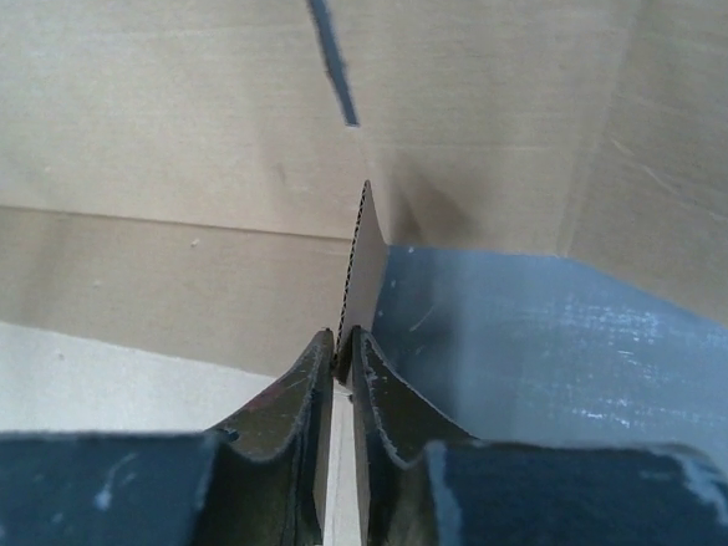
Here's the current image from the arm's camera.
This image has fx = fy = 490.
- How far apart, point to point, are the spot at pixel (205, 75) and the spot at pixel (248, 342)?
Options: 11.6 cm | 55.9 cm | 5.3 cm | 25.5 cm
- 11.6 cm
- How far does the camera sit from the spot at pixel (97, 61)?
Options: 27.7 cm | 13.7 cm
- 13.7 cm
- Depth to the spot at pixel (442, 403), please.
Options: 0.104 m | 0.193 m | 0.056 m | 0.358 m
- 0.193 m
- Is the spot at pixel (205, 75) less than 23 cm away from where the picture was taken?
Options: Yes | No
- Yes
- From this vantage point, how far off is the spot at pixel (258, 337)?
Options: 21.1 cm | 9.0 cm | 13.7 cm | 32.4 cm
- 21.1 cm
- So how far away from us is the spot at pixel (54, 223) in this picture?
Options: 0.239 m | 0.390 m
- 0.239 m
